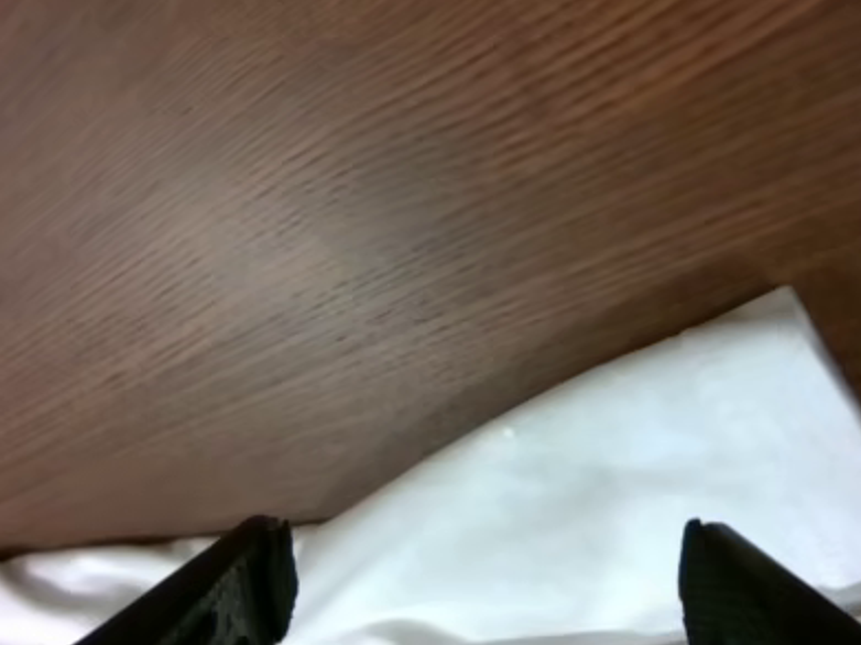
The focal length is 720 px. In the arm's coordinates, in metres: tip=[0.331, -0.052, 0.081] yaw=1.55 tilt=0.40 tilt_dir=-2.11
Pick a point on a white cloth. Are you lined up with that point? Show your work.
White cloth: pixel (489, 577)
Spot straight below the gripper: (607, 364)
Error right in the image ≈ -0.032 m
Error up in the image ≈ -0.070 m
Image right, in the arm's axes = (cos(yaw), sin(yaw)) = (cos(1.55), sin(1.55)) = (0.021, 1.000)
Image up, in the arm's axes = (-sin(yaw), cos(yaw)) = (-1.000, 0.021)
Move = error right × image right + error up × image up = -0.032 × (0.021, 1.000) + (-0.070) × (-1.000, 0.021) = (0.069, -0.033) m
Goal = tip + move = (0.331, -0.052) + (0.069, -0.033) = (0.400, -0.085) m
Distance to move = √(0.069² + (-0.033)²) = 0.076 m
Lined up (within 0.02 m)? 0.076 ≥ 0.02, so no
